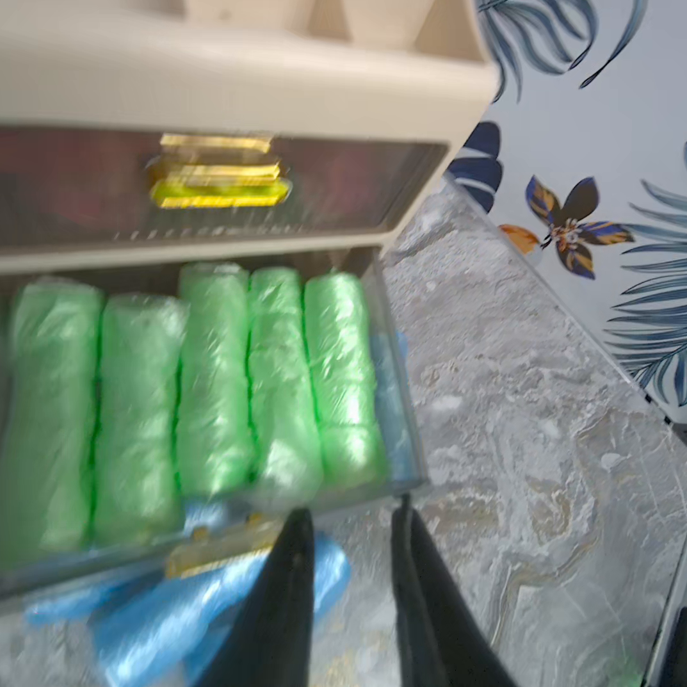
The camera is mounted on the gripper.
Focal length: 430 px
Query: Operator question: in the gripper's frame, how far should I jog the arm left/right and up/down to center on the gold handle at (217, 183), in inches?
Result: Left 2 inches, up 2 inches
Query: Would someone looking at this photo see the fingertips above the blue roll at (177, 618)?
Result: Yes
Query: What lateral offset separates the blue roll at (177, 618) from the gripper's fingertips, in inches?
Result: Left 4 inches
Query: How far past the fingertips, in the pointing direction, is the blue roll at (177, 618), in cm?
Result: Roughly 7 centimeters
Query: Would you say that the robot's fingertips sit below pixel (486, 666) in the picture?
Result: No
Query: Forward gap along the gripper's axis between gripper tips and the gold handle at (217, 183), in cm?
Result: Roughly 9 centimeters
